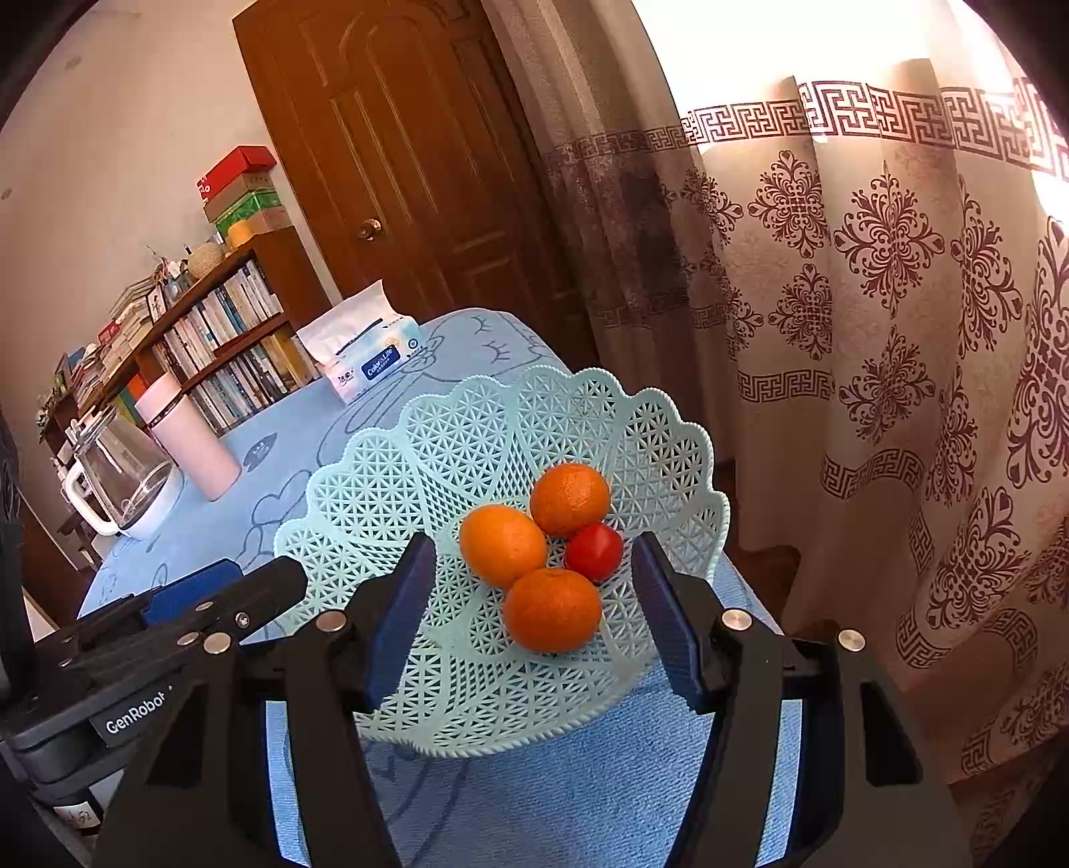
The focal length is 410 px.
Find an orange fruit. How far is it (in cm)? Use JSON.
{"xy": [551, 613], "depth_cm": 14.1}
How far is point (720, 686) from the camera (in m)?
0.06
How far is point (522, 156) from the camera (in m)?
1.03
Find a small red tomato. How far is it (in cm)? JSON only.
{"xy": [595, 547], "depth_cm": 17.1}
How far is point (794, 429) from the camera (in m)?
0.57
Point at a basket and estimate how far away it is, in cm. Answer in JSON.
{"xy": [473, 694], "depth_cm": 14.2}
